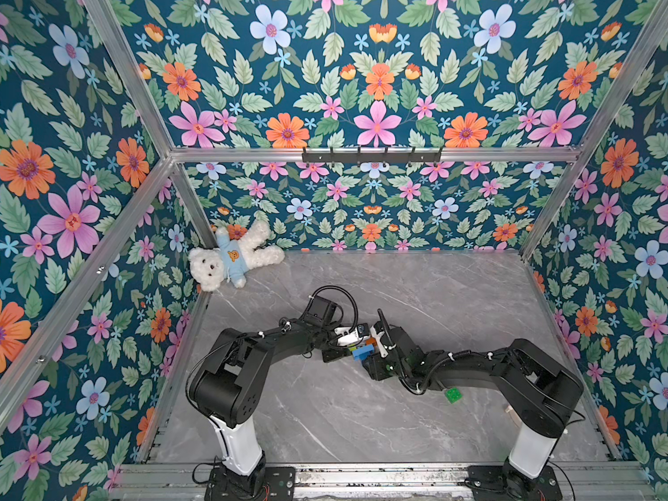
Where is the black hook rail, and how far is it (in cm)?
(413, 156), 93.0 cm
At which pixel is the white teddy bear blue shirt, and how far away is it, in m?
(229, 261), 1.096 m
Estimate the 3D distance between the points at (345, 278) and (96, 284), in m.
0.691
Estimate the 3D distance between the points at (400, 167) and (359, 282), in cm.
40.0
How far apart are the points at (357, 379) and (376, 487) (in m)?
0.261
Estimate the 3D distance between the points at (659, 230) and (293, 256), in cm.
103.3
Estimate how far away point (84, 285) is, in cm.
63.6
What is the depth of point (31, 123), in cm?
57.1
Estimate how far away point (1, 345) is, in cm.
52.5
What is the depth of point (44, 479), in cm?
59.6
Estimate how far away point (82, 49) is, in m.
0.674
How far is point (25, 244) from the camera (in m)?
0.563
